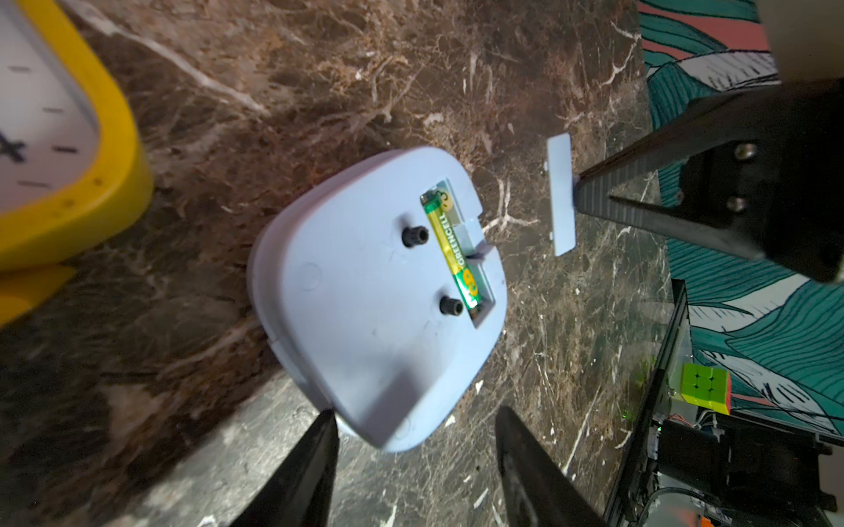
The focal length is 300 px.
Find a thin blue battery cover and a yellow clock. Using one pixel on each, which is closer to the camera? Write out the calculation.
Thin blue battery cover: pixel (561, 195), depth ≈ 15.3 cm
Yellow clock: pixel (92, 182), depth ≈ 5.3 cm
Compare the depths: 5.3 < 15.3
Answer: yellow clock
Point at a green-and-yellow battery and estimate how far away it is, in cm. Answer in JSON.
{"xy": [453, 251], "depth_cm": 11.9}
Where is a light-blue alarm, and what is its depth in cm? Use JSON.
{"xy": [355, 318], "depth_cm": 8.9}
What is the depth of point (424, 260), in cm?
10.8
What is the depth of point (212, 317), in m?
0.10
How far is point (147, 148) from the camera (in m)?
0.09
